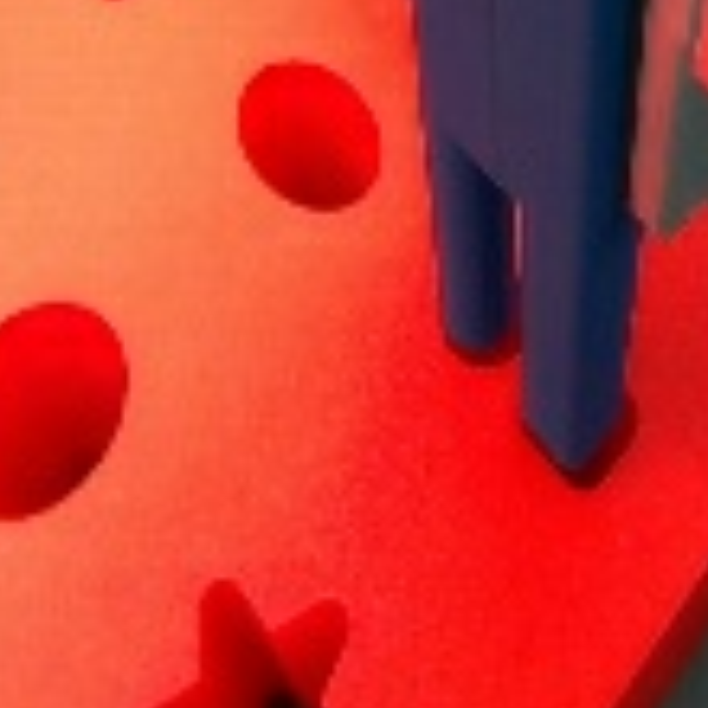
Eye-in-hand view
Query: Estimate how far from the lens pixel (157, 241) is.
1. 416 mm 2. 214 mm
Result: 2
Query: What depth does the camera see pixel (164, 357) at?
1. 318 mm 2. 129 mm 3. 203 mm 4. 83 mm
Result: 3
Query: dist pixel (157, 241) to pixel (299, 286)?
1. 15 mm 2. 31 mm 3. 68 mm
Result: 2
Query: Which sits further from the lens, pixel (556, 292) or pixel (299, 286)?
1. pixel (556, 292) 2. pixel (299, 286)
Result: 2
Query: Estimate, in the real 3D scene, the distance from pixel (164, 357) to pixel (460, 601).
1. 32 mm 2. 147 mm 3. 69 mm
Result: 3
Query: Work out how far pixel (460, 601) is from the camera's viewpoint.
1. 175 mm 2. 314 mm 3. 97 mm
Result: 1
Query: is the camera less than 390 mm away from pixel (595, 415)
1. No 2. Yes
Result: 2
